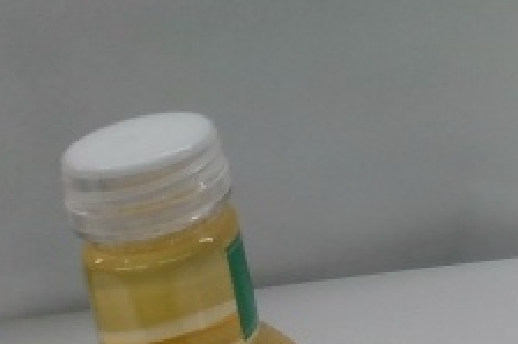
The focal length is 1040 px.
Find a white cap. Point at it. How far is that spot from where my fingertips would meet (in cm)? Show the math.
Where the fingertips would meet: at (432, 309), depth ≈ 11.9 cm
White cap: at (144, 169), depth ≈ 23.9 cm
Forward = object depth − fingertip depth = 23.9 − 11.9 = 12.0 cm
Right of the fingertips ≈ -5.8 cm
Down from the fingertips ≈ 0.0 cm
Straight-line distance = √(forward² + right² + down²) = √(12.0² + (-5.8)² + 0.0²) = 13.3 cm
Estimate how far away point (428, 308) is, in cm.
55.4
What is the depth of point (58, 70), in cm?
57.3
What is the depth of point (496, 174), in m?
0.600
